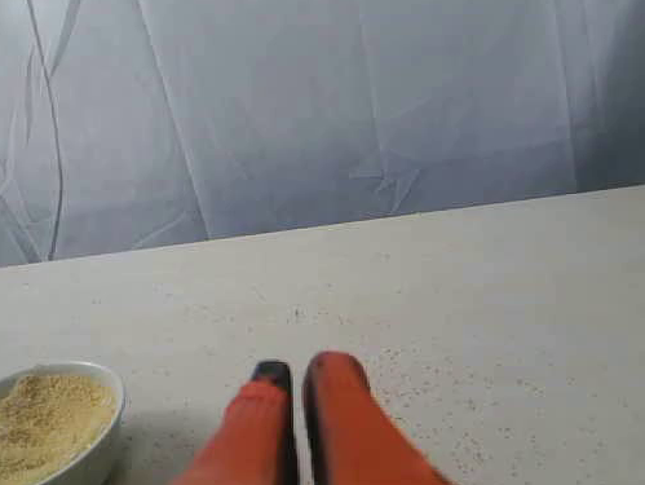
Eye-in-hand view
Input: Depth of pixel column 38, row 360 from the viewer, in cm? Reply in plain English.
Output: From the lens, pixel column 38, row 360 is about 54.1 cm away.
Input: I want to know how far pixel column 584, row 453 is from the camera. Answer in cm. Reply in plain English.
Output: In this image, the depth of pixel column 584, row 453 is roughly 36.8 cm.
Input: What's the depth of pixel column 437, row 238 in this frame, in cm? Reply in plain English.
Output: The range from the camera to pixel column 437, row 238 is 63.9 cm.
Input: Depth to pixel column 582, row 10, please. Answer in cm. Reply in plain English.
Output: From where the picture was taken, pixel column 582, row 10 is about 69.9 cm away.
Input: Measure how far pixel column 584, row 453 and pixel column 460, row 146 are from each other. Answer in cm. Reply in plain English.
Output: The distance from pixel column 584, row 453 to pixel column 460, row 146 is 47.1 cm.
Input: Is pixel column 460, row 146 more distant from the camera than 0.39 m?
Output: Yes.
